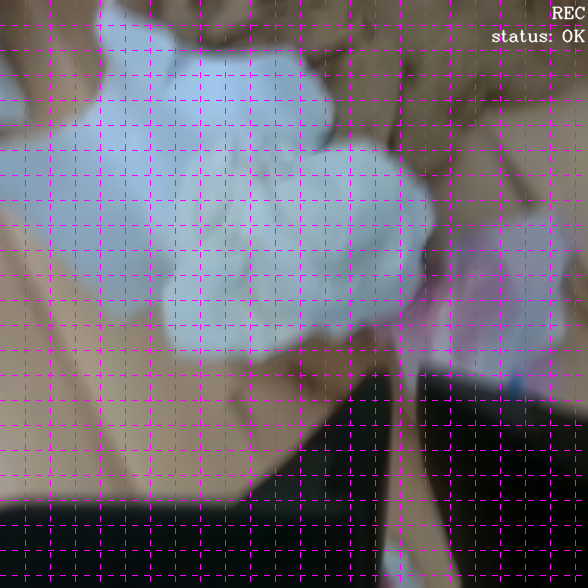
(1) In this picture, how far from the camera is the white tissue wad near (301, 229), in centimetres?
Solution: 12.2 cm
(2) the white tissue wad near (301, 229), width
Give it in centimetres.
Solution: 6.0 cm
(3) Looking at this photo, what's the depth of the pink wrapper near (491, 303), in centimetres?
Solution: 13.9 cm
